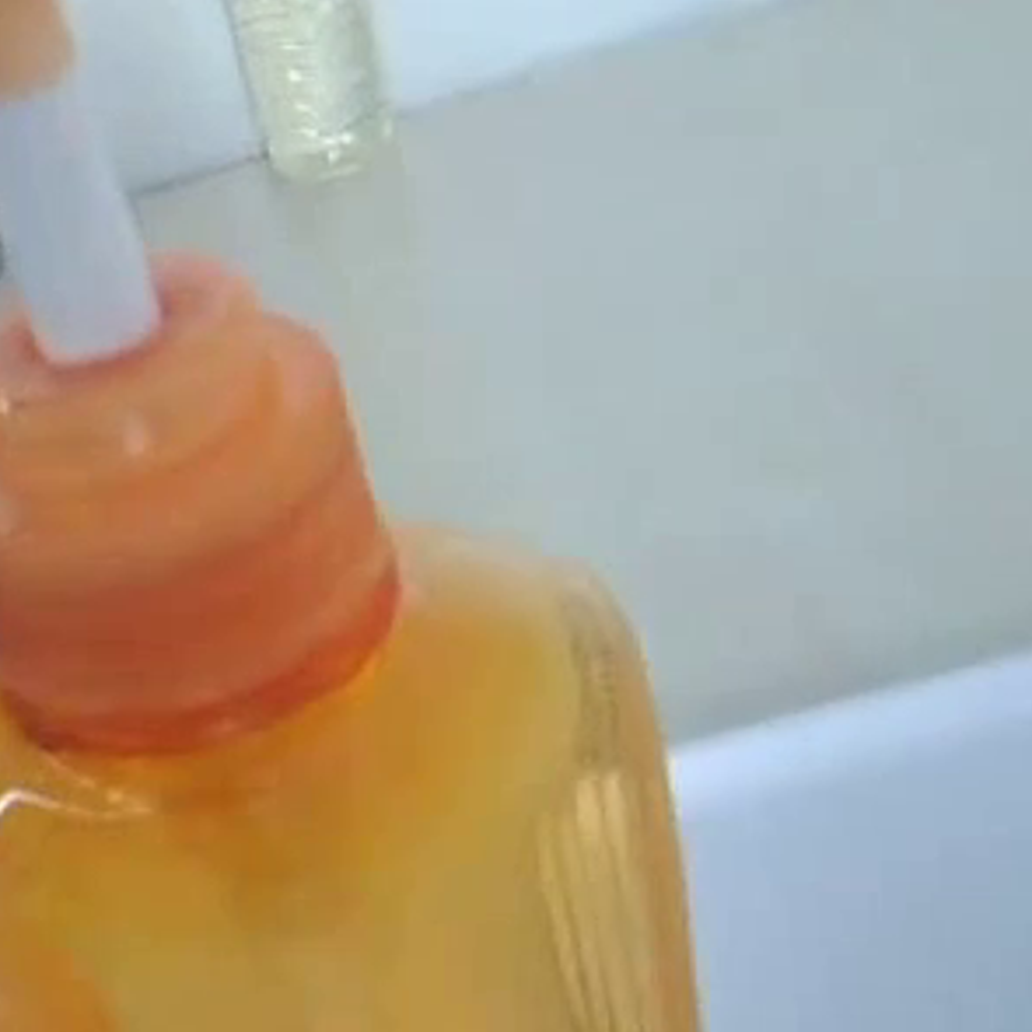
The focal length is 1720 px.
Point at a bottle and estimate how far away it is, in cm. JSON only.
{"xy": [313, 75], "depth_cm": 78.1}
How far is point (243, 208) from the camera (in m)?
0.788
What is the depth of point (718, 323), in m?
0.608
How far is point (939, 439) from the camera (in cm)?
52.4
